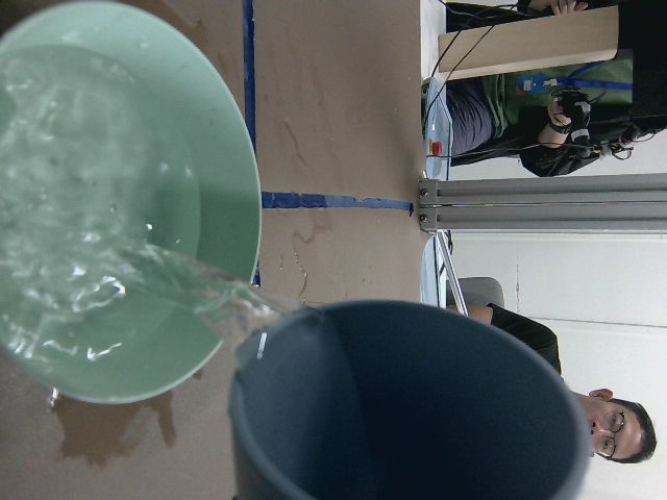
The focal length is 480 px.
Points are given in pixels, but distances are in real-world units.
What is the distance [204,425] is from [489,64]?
115.0 cm

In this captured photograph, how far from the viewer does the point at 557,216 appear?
55.5 centimetres

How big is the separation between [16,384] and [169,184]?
0.091 meters

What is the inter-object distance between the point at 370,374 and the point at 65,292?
4.16 inches

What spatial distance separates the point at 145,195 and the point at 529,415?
0.157 metres

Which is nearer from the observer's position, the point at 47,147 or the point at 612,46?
the point at 47,147

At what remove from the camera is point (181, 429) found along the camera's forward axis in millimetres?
228

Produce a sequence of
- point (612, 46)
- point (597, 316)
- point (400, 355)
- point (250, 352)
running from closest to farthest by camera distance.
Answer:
1. point (250, 352)
2. point (400, 355)
3. point (612, 46)
4. point (597, 316)

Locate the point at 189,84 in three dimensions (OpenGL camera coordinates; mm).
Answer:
(-54, 61, -179)

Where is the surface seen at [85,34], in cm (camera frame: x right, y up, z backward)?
(-7.6, 6.5, -14.6)

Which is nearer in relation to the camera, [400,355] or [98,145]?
[400,355]

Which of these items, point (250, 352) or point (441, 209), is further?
point (441, 209)

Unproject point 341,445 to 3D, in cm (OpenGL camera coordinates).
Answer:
(0.2, -6.0, -14.7)

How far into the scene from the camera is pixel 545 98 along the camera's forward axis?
1.481 metres

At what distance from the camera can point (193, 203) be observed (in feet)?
0.676

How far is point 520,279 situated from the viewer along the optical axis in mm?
2399

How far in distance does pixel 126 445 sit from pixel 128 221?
92 mm

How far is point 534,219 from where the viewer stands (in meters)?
0.565

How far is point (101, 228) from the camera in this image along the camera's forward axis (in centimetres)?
17.6

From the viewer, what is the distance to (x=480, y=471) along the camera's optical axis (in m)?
0.130

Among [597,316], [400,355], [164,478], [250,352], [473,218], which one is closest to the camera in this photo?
[250,352]

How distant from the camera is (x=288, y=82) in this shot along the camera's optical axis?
1.040 ft

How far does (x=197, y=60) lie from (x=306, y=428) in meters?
0.129
